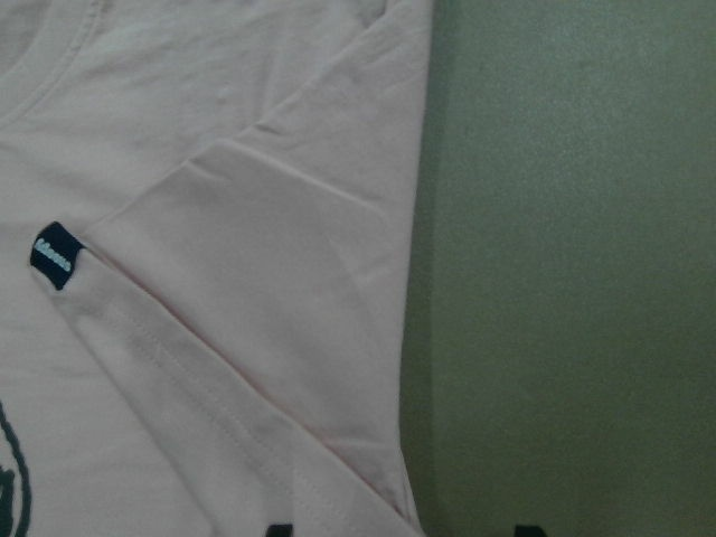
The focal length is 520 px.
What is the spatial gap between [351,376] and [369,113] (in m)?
0.09

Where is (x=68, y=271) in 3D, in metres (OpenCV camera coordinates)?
(-0.110, 0.002, 0.195)

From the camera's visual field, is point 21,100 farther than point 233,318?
Yes

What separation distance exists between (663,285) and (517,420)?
0.209 feet

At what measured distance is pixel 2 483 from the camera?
0.616 ft

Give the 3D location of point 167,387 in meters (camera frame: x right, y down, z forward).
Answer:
(-0.068, 0.043, 0.182)

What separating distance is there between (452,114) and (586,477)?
0.419ft

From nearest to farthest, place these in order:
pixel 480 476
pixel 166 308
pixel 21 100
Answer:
pixel 480 476, pixel 166 308, pixel 21 100

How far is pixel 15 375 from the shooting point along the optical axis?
0.19 meters

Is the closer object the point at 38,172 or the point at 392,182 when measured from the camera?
the point at 392,182

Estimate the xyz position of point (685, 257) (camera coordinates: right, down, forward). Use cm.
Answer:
(10.5, -0.3, 16.6)

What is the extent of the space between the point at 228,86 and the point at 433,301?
11.2 cm

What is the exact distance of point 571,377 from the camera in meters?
0.17

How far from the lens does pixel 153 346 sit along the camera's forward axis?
186 mm

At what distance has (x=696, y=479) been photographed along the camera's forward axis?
15.7cm

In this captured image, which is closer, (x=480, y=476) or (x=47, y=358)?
(x=480, y=476)

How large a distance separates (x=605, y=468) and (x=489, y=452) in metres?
0.04

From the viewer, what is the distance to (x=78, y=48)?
0.684 ft

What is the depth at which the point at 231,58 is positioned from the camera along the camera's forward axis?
0.650ft

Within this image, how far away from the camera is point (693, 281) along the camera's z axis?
16.5 centimetres

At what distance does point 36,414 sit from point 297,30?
0.566ft

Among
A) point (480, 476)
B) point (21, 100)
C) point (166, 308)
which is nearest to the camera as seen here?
point (480, 476)

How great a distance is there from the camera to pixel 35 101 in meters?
0.21
